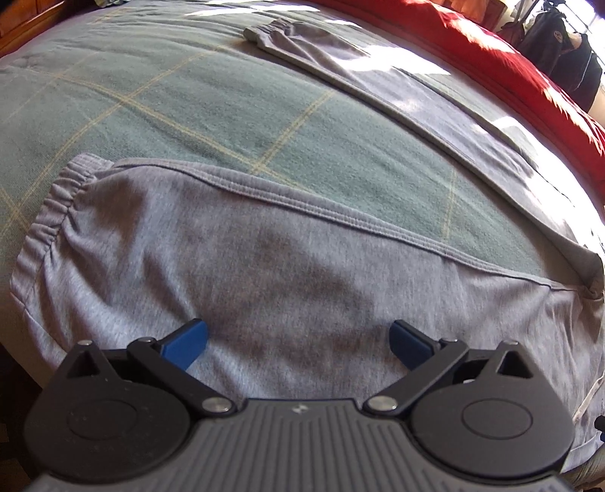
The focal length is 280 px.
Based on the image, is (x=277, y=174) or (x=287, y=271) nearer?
(x=287, y=271)

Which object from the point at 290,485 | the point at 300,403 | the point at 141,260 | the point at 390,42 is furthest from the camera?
the point at 390,42

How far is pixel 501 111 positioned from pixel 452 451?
0.712 meters

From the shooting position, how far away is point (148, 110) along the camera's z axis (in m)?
0.203

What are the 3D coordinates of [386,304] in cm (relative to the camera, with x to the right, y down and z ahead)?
(5.4, 3.0, 16.9)

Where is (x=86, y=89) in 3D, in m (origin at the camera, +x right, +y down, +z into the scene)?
(-0.230, -0.179, 0.199)

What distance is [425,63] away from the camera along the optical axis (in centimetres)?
45.9

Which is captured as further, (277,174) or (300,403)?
(277,174)

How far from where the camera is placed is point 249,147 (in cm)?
20.9

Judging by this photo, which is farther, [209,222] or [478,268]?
[478,268]

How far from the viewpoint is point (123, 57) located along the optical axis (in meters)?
0.235

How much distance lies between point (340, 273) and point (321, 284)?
14mm

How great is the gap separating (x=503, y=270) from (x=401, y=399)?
0.227 meters

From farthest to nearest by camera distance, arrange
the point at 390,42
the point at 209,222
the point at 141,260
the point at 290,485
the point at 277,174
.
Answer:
the point at 390,42 > the point at 277,174 > the point at 209,222 > the point at 141,260 > the point at 290,485

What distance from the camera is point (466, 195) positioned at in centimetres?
25.6

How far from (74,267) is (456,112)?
501mm

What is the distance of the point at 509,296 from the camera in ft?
0.672

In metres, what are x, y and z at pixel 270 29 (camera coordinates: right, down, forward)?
(-0.042, -0.328, 0.312)

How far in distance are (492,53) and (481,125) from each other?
1.239 ft

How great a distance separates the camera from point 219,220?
16.7 cm

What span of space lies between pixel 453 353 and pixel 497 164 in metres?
0.357

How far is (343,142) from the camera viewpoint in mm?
237

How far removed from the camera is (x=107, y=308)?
0.130 metres
